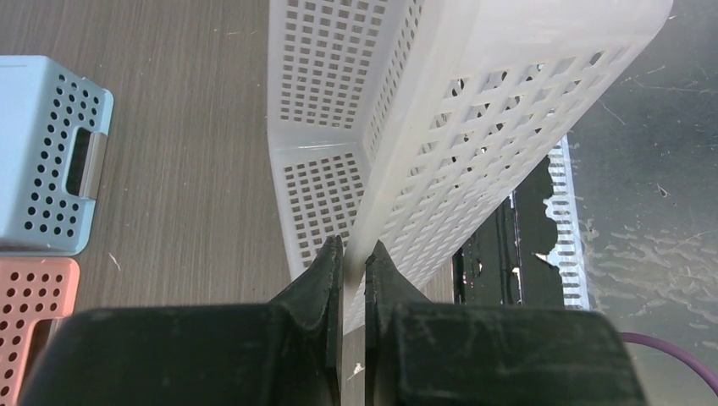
Q: The surface at column 278, row 128 and the surface at column 69, row 59: which is further from the camera?
A: surface at column 69, row 59
Q: The surface at column 473, row 106 is how far from the camera? In metres, please. Just the number.
A: 0.109
Q: Seen from the camera, which is farther off, the surface at column 626, row 160 or the surface at column 491, row 123?
A: surface at column 626, row 160
Q: distance from camera to the surface at column 659, row 350? In metres, please. Just the number.
A: 0.358
Q: Under 0.8 meters from the camera, the surface at column 680, row 46? True or false?
A: True.
Q: How far is the surface at column 680, row 46 from the surface at column 278, row 128? In metres, please. Just the number.
A: 0.486
